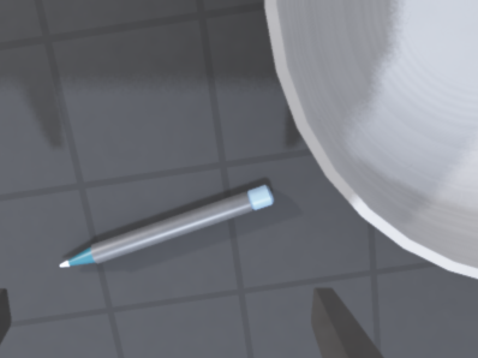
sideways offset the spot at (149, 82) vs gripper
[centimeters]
0.9 cm left
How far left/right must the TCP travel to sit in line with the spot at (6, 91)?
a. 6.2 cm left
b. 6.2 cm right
a.
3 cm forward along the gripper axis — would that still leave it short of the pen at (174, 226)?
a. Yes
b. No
a.
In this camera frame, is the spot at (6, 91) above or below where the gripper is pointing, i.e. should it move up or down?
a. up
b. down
a.
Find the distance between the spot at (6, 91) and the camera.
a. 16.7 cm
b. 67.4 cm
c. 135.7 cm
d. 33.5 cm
a.
